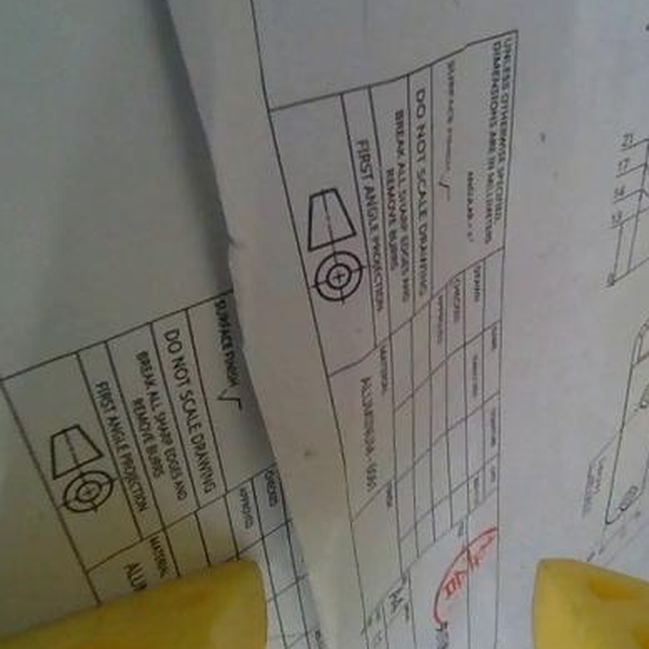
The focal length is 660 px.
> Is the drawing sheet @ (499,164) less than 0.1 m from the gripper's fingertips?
yes
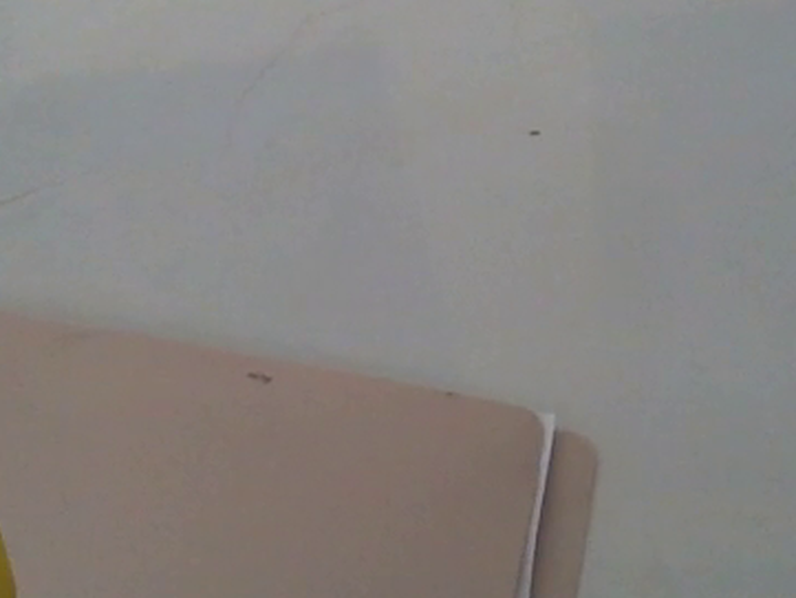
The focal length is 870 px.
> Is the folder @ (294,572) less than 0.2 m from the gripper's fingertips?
yes
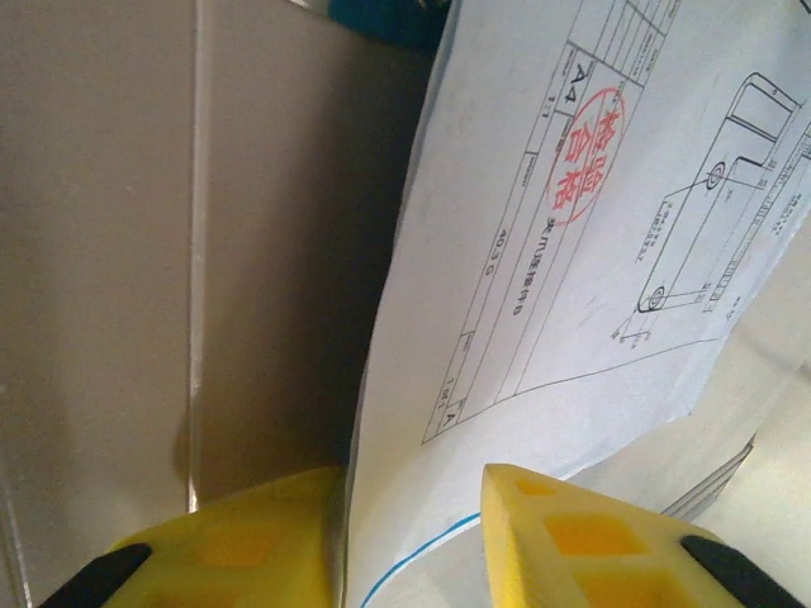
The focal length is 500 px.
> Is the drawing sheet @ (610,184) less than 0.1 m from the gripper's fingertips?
yes
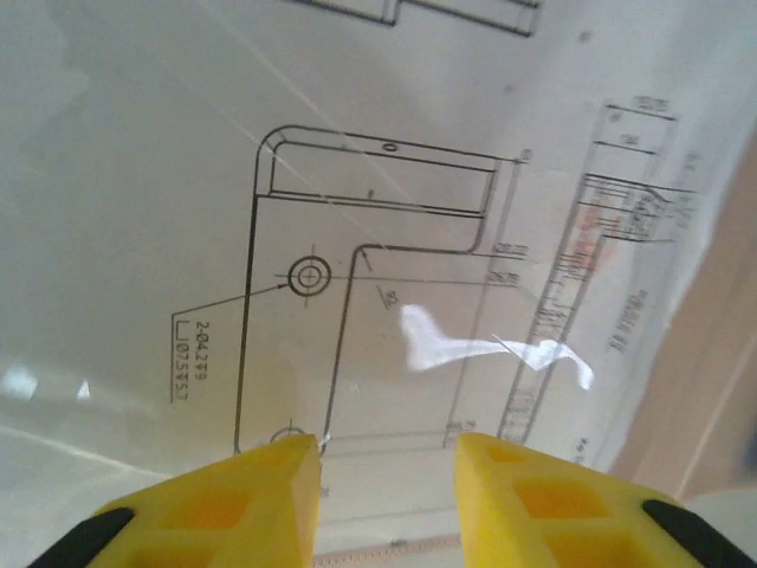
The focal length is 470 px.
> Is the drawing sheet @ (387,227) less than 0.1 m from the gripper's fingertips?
yes
